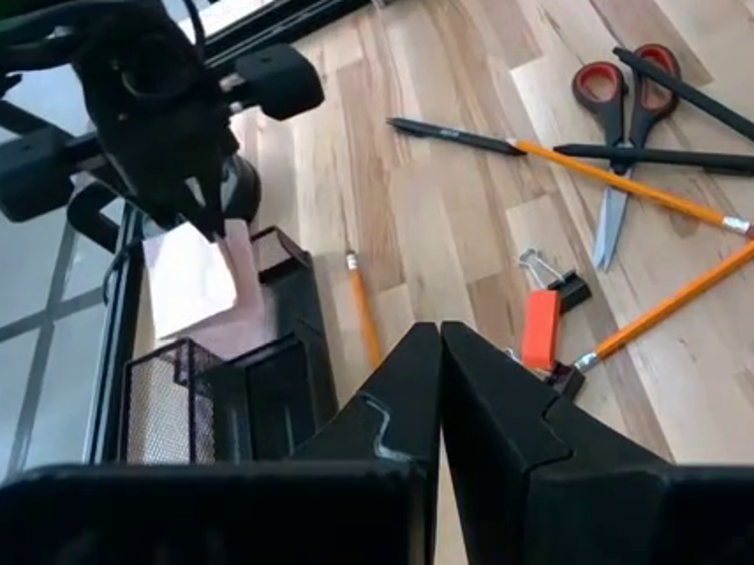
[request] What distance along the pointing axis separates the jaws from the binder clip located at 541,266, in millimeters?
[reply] 283 mm
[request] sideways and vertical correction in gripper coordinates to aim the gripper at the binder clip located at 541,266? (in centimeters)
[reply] Right: 9.2 cm / down: 9.3 cm
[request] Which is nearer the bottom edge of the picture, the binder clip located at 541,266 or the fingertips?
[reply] The fingertips
